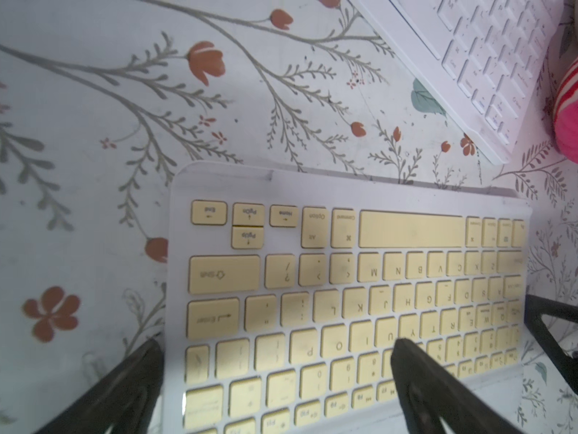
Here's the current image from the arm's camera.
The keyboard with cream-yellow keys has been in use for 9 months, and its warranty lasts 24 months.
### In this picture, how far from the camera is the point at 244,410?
around 0.098 meters

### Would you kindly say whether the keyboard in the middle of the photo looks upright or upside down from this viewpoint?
It looks upside down, with its lettering inverted.

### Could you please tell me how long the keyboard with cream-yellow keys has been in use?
9 months

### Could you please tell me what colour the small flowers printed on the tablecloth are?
The small flowers are a reddish-orange or rust colour.

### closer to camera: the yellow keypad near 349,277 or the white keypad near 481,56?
the yellow keypad

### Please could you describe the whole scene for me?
Two keyboards lie on a pale cloth printed with flowers and leafy stems, one with cream-yellow keys in the middle and a white one at the upper right. A rounded pink-red object with stripes is partly visible at the right edge. Dark, blurry gripper fingers reach in from the bottom of the view.

